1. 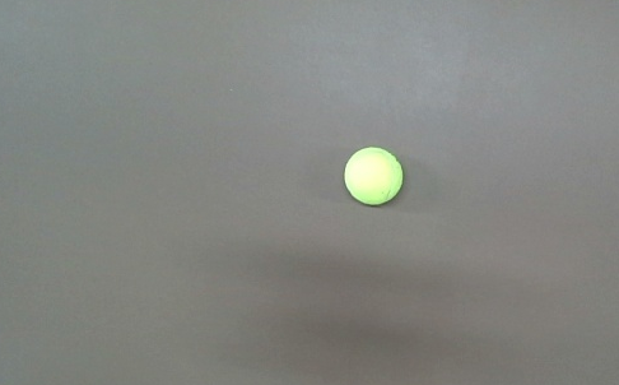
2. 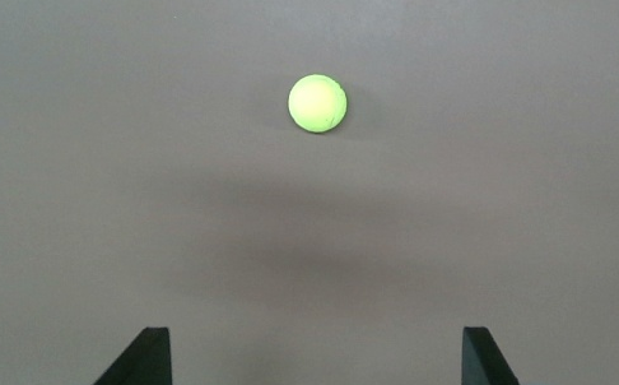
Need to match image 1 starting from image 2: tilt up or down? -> up
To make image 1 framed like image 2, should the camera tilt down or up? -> down
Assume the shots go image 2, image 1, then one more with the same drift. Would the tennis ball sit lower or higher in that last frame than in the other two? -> lower
